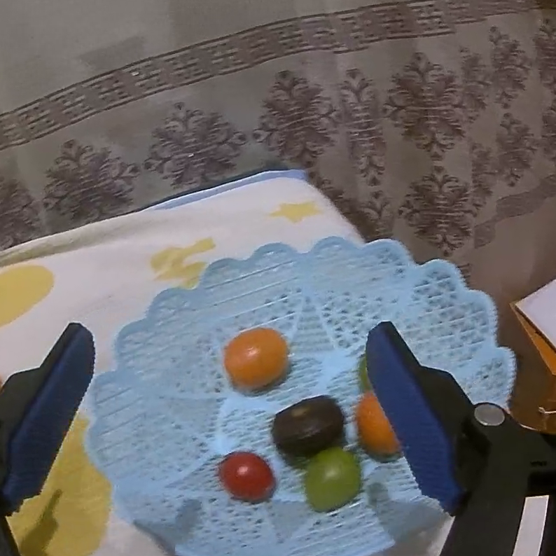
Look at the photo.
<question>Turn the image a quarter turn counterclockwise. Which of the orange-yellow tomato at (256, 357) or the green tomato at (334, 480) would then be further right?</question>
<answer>the green tomato</answer>
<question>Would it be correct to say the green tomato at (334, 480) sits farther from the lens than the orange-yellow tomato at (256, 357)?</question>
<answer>no</answer>
